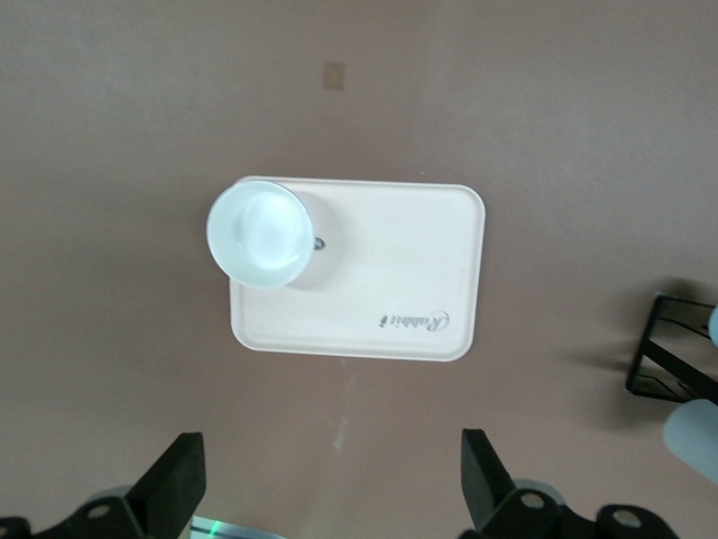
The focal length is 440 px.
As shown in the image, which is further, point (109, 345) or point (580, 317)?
point (109, 345)

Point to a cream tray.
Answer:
(393,281)

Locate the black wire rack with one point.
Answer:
(669, 361)

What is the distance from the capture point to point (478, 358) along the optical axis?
0.560 meters

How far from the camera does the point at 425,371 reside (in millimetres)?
568

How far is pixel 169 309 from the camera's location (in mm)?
568

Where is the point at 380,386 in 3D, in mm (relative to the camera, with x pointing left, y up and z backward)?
(-24, -149, -577)

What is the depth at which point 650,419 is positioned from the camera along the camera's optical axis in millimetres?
567

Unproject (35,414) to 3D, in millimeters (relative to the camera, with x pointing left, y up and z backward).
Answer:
(469, -201, -617)

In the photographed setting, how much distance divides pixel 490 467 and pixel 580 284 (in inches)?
18.56

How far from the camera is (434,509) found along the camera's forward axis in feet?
2.018

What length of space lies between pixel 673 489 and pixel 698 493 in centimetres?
3.3

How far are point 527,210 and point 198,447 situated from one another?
0.466m

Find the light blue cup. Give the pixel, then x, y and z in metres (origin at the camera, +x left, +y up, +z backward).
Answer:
[695, 431], at (-0.348, -0.165, -0.452)

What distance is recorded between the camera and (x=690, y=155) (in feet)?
1.606

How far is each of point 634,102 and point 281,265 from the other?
1.447 ft

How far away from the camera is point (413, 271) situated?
0.538 metres

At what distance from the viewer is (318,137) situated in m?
0.508

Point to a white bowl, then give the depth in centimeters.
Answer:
(259, 234), 51.9 centimeters

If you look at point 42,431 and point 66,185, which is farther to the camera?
point 42,431
